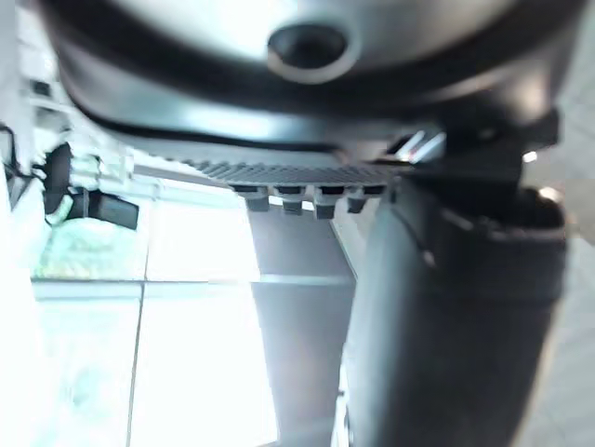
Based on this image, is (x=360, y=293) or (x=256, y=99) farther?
(x=360, y=293)

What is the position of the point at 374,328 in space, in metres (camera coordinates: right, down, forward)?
(0.015, 0.021, 0.066)

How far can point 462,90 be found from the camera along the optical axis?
1.70 inches

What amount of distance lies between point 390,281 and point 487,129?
34 millimetres

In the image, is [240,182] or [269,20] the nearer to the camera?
[269,20]

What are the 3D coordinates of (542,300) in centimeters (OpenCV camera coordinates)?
(4.0, 1.1, 4.8)

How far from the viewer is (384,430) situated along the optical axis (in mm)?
67

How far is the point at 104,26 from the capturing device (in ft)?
0.126

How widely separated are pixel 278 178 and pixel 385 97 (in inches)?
1.56

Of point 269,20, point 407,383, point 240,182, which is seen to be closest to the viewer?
point 269,20

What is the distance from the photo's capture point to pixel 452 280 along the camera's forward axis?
0.166 ft

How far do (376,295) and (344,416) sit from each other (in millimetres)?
49

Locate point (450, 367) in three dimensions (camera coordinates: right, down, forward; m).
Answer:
(0.028, 0.026, 0.056)

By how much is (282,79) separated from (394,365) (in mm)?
61

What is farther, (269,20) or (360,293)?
(360,293)

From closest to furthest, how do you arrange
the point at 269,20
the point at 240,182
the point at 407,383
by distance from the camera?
the point at 269,20
the point at 407,383
the point at 240,182

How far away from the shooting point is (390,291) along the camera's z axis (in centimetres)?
6.0

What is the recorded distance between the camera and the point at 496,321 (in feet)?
0.166

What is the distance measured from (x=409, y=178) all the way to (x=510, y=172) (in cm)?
1.8

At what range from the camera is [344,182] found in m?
0.074

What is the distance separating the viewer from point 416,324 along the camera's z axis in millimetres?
56

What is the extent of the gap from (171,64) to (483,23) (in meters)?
0.047

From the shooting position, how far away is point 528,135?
0.160 ft
